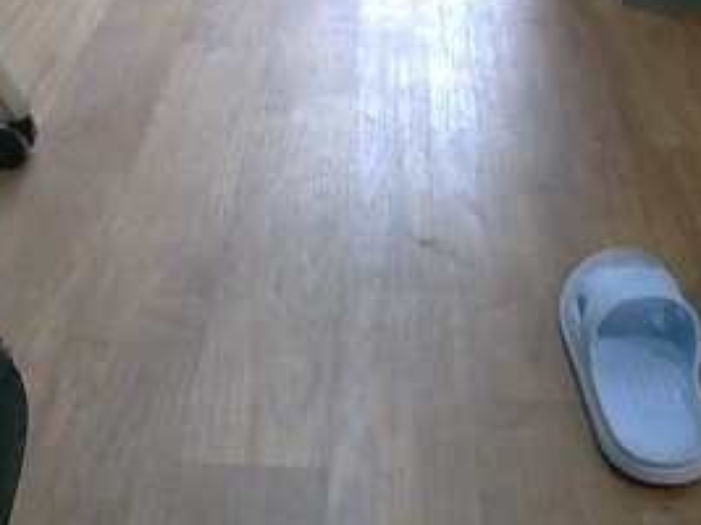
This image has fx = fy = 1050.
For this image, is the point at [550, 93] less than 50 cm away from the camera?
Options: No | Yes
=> No
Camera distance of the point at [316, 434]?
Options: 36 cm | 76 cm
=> 76 cm
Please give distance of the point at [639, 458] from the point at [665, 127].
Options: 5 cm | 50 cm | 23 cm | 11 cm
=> 50 cm
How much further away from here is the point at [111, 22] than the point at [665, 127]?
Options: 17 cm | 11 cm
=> 17 cm
